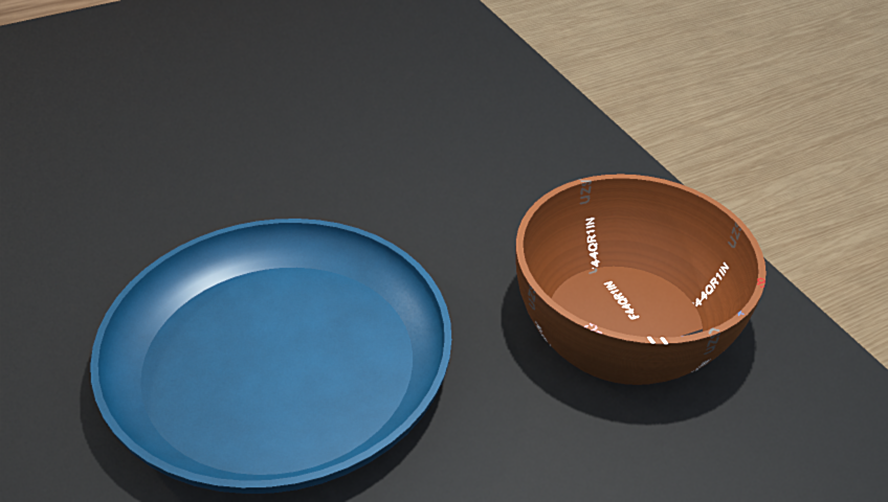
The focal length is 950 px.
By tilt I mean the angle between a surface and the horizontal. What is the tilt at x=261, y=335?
0°
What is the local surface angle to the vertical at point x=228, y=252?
42°
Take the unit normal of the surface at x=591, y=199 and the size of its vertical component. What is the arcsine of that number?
7°
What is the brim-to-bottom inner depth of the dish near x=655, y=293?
5.9 cm
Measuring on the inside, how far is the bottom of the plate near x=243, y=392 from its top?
2.3 cm
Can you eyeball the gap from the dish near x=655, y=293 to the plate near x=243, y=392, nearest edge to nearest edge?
4.5 cm
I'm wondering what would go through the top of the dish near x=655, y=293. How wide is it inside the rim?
13.6 cm
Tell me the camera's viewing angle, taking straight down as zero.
47°
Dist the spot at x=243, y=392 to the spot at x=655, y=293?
26.7 cm
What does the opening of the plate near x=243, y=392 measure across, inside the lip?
19.7 cm
